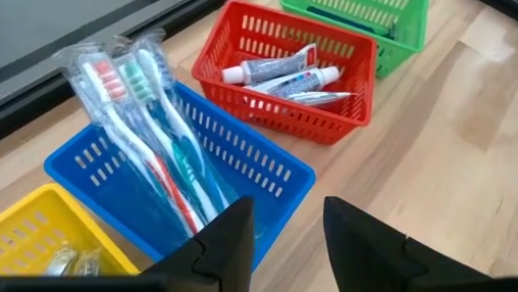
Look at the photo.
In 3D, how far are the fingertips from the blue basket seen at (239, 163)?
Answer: 176 millimetres.
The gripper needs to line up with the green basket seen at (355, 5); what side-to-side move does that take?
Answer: 107 millimetres right.
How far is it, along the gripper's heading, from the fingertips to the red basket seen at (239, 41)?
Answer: 280 millimetres.
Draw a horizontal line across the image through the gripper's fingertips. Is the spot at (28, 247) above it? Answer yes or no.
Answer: No.
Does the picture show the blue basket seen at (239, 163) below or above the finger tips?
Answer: Above.
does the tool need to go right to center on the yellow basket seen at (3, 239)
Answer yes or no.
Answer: No.
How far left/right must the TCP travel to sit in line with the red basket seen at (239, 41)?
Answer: 34 millimetres left.
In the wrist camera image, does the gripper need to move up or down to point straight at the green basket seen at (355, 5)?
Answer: Up.
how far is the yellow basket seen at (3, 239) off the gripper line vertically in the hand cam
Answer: 64 millimetres down.
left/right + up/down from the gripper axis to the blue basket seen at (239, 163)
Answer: 29 millimetres left, then 47 millimetres down.
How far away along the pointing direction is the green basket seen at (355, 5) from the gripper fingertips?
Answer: 356 millimetres.
